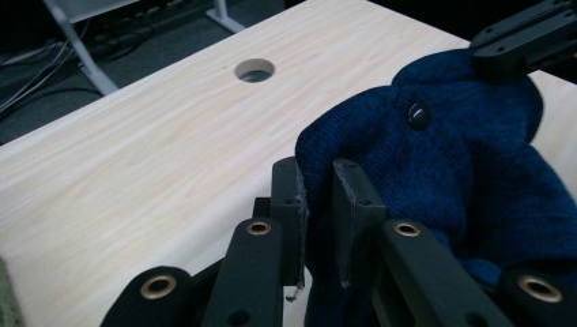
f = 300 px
The spot at (486, 37) sits 15 cm from the camera.
Relative to the camera, the spot at (248, 286) sits at a depth of 5 cm.
Looking through the camera, the spot at (105, 19) is about 169 cm away.
In the comparison between the spot at (251, 109) and the spot at (188, 40), the closer to the camera is the spot at (251, 109).
The camera sees the spot at (241, 149) at a depth of 29 cm.
Along the camera's viewing axis, the spot at (286, 63) is 37 cm out.
